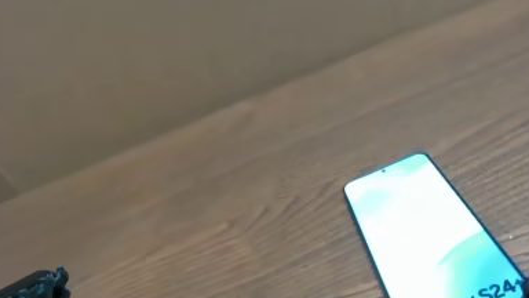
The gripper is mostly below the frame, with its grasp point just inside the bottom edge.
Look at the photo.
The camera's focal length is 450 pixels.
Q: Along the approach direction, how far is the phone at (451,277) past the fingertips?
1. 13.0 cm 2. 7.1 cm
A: 1.
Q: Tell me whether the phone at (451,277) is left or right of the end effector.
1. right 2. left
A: 1.
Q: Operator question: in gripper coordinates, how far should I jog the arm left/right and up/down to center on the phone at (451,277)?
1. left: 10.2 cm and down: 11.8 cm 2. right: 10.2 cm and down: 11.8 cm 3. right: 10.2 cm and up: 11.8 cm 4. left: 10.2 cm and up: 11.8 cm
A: 2.
